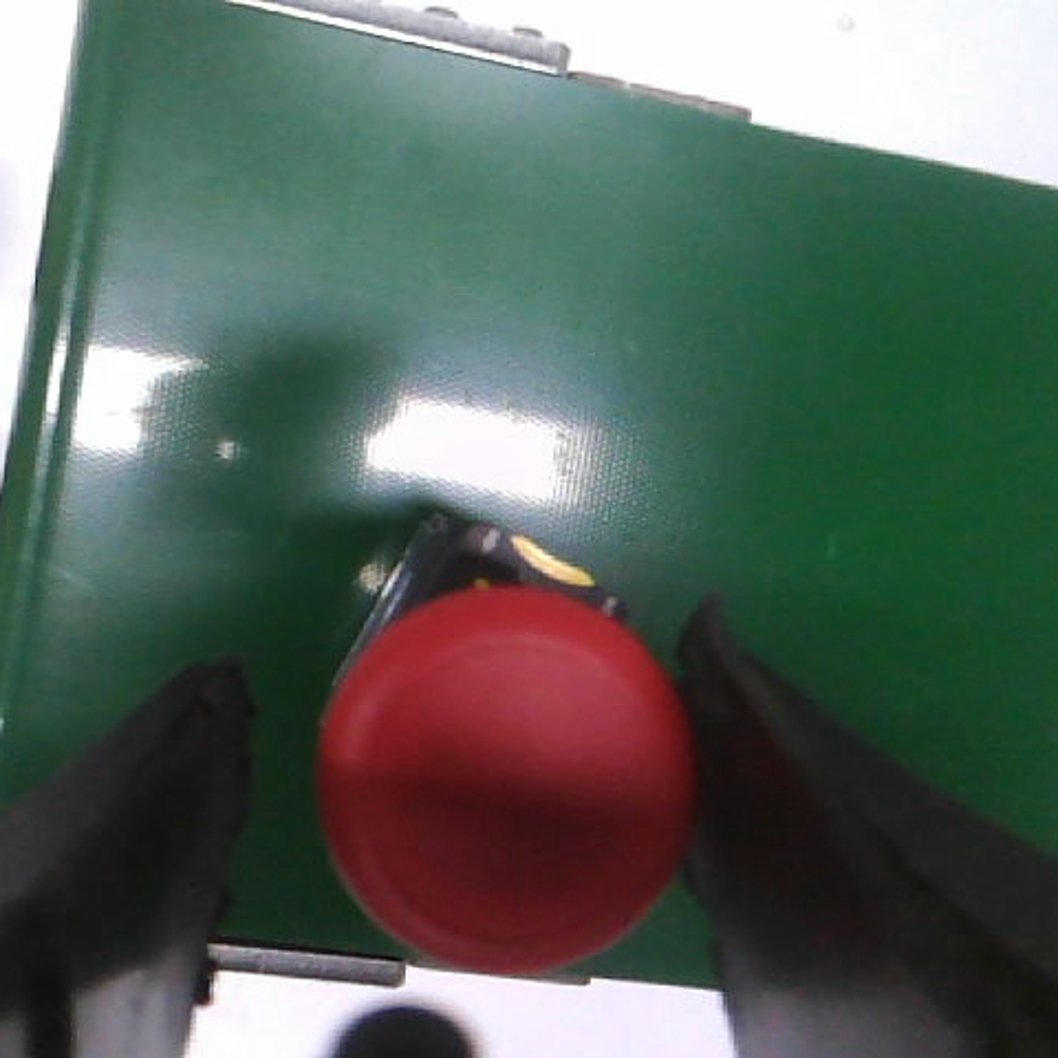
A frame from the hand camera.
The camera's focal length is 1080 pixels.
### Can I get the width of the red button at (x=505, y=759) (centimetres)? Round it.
About 4 cm

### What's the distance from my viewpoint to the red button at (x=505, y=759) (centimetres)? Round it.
About 11 cm

